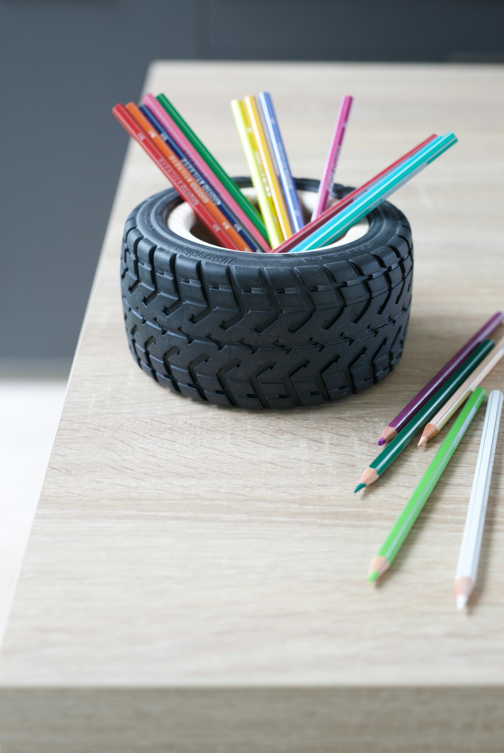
### What's the depth of the blue pencil at 374,196 in this frame?
About 62.3 cm

### What's the depth of the toy tire pencil holder in this frame?
About 58.0 cm

### What's the depth of the red pencil at 341,204 in this frame?
About 64.3 cm

### What's the depth of the colored pencil at 425,488 in this frame?
About 55.7 cm

### What's the depth of the pink pencil at 202,168 in this frame?
About 64.3 cm

